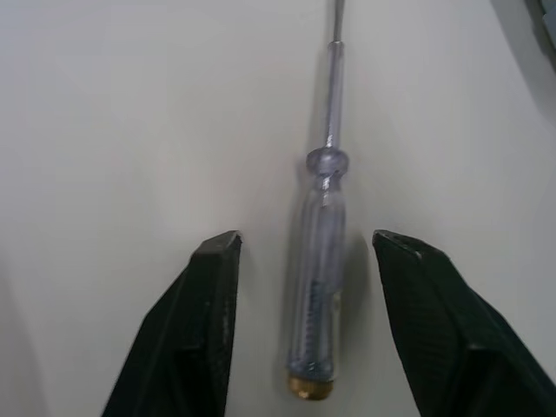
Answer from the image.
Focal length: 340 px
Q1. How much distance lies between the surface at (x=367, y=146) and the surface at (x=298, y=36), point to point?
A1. Somewhere around 0.045 metres.

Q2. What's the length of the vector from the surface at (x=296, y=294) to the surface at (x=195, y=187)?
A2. Looks like 0.046 metres.

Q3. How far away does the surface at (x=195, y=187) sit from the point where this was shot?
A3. Depth: 0.108 metres.

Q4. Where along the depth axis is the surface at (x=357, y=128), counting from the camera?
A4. It's about 0.114 metres away.

